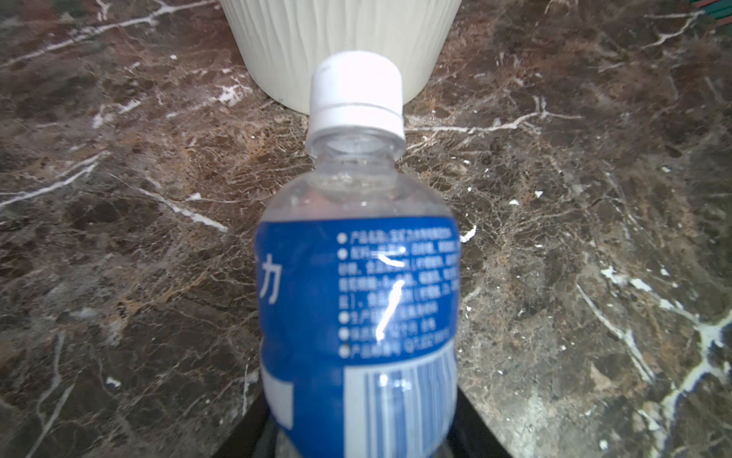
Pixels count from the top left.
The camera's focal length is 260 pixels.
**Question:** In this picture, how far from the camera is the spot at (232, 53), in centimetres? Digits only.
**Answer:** 28.5

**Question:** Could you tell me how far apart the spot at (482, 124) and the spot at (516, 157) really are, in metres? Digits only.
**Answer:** 0.047

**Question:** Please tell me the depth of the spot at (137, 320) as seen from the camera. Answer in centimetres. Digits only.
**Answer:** 17.3

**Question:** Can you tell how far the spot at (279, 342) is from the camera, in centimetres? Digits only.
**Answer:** 5.7

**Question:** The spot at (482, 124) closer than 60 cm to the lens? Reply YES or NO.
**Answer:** YES

